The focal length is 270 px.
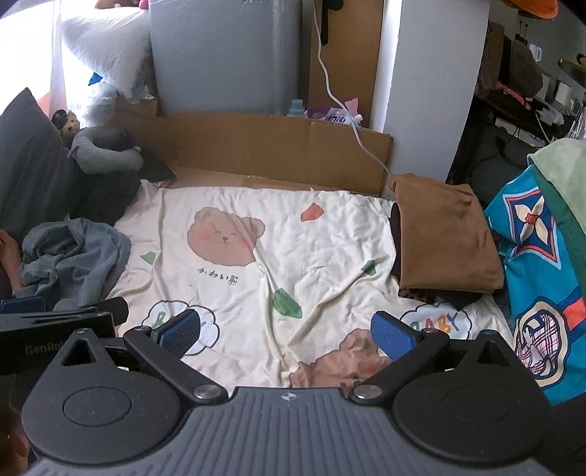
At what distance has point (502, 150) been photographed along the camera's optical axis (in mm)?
682

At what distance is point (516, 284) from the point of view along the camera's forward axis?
1.427 feet

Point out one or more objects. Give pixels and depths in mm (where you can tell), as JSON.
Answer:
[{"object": "folded brown cloth", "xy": [443, 234], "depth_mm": 555}, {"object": "flat brown cardboard wall", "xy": [278, 147], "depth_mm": 785}, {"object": "bright blue patterned cloth", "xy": [535, 256]}]

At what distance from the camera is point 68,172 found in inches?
24.02

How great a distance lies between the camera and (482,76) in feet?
1.647

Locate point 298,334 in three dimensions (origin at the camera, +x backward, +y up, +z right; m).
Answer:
(-0.504, -0.158, 0.010)

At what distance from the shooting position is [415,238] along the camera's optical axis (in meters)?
0.554

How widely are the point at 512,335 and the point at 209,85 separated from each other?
3.488ft

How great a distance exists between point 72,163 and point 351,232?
877 mm

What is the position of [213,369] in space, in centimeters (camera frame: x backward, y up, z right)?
(-45.4, -21.7, -14.6)

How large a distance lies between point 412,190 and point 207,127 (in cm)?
64.3

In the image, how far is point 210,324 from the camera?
523 millimetres

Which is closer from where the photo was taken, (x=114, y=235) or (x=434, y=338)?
(x=434, y=338)

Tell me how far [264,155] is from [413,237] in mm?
514

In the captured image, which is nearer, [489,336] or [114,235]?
[489,336]

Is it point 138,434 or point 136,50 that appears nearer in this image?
point 138,434

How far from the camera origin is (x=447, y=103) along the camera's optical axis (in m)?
0.538

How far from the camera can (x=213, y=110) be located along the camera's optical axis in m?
0.769
